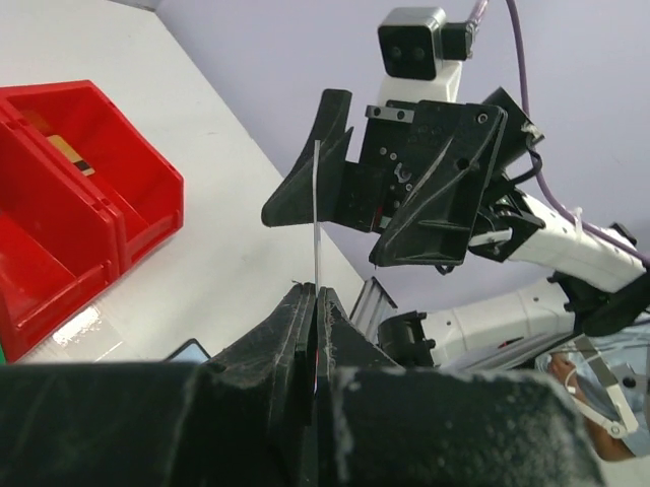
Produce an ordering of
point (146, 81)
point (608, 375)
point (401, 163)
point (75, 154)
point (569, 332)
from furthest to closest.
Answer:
point (608, 375) > point (146, 81) > point (569, 332) > point (75, 154) > point (401, 163)

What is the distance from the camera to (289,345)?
0.086 meters

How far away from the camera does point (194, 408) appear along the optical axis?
1.25 inches

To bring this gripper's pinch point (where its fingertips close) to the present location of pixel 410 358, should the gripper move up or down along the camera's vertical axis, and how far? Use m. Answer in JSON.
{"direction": "down", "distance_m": 0.134}

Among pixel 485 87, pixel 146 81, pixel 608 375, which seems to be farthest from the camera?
pixel 608 375

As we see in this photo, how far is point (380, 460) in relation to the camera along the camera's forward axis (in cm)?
2.9

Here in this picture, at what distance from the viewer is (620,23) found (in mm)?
622

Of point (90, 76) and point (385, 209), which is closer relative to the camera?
point (385, 209)

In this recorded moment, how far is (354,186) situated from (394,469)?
0.910 ft

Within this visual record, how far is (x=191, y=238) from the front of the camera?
0.523 metres

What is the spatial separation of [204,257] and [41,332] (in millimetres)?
241

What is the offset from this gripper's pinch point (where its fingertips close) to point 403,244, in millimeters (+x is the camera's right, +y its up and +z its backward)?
(45, 18, -70)

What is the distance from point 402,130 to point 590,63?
568mm

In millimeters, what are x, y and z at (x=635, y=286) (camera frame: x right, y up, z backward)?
(347, -44, -445)

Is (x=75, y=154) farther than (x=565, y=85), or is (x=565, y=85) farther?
(x=565, y=85)

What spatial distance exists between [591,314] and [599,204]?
0.331 meters

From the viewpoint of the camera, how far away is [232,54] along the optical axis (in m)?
0.810

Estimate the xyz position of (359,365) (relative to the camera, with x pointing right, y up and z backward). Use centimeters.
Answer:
(0.6, -2.2, -7.5)

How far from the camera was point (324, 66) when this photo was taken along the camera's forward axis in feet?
2.527

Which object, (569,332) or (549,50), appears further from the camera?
(549,50)

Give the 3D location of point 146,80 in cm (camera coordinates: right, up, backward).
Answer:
(-29.6, 27.0, -63.7)

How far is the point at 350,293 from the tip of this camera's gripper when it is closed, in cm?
64.6

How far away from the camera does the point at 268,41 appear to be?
782 mm

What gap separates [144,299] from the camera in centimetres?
41.9

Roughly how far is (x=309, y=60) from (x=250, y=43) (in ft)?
0.423

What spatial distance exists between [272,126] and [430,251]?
0.667 meters

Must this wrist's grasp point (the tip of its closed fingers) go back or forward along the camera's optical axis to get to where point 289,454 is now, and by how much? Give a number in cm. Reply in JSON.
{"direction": "back", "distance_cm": 8.1}
